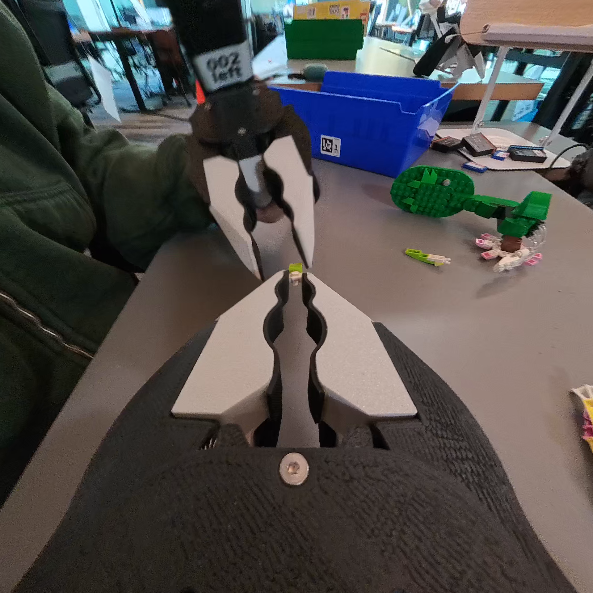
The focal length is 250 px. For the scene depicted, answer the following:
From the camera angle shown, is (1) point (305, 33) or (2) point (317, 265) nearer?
(2) point (317, 265)

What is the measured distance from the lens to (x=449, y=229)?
321 millimetres

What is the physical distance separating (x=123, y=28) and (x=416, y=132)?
14.373 ft

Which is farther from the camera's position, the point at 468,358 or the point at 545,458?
the point at 468,358

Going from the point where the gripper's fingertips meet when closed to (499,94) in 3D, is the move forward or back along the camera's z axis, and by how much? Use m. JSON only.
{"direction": "forward", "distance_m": 0.445}

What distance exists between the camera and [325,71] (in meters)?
0.584

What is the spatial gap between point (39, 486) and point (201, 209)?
10.34 inches

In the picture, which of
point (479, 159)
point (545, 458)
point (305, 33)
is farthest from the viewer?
point (305, 33)

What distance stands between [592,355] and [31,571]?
0.325 meters

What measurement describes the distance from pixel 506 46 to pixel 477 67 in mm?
218

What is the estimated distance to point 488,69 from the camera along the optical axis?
72.2 cm

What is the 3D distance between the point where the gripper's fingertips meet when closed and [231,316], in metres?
0.064

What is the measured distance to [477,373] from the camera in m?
0.192

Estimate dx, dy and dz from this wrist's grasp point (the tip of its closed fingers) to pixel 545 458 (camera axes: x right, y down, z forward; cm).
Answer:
(15.6, 11.4, 0.2)

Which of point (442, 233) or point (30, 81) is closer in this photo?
point (30, 81)

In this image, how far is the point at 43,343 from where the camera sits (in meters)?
0.198

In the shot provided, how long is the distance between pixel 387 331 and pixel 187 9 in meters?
0.204

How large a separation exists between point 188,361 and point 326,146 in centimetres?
48.2

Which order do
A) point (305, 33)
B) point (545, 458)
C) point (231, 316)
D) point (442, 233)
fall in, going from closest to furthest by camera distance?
point (231, 316)
point (545, 458)
point (442, 233)
point (305, 33)

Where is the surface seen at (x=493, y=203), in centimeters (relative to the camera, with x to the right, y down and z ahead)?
(23.0, -10.9, 29.0)

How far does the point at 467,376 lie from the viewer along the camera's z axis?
191 mm

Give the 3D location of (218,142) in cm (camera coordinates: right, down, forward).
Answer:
(-5.8, -11.5, 18.6)

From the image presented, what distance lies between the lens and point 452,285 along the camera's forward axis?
0.839ft

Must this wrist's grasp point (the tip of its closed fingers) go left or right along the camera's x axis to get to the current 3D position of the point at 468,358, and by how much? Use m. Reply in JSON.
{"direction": "right", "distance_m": 0.139}

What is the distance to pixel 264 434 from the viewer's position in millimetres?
166

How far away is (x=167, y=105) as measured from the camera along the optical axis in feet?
12.306

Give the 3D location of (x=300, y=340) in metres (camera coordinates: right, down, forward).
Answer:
(0.003, 0.038, 0.214)
